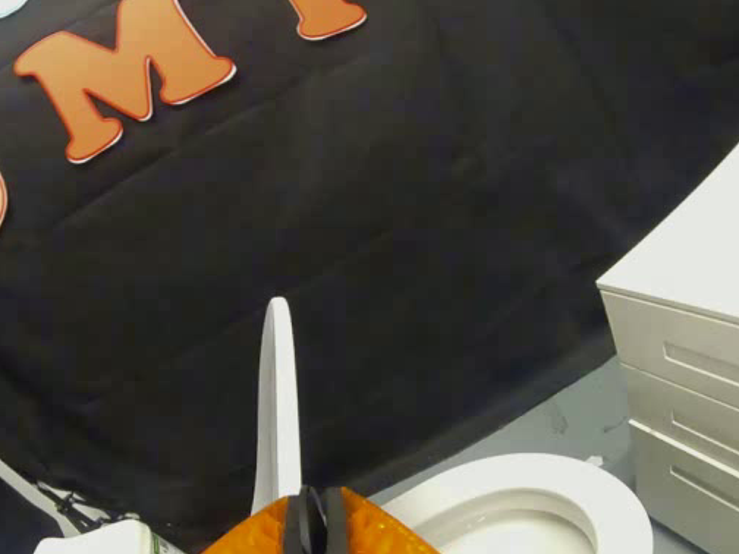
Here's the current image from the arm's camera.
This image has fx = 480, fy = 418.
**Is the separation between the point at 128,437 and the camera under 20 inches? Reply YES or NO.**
NO.

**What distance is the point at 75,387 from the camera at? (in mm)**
The camera sees the point at 75,387 at a depth of 963 millimeters.

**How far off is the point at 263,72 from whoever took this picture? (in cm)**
In this image, the depth of the point at 263,72 is roughly 89.8 centimeters.

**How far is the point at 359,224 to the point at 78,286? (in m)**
The distance separating the point at 359,224 and the point at 78,286 is roughly 0.630 meters.

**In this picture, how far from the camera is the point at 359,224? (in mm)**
The camera sees the point at 359,224 at a depth of 1033 millimeters.

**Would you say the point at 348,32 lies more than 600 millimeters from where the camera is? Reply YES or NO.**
YES.

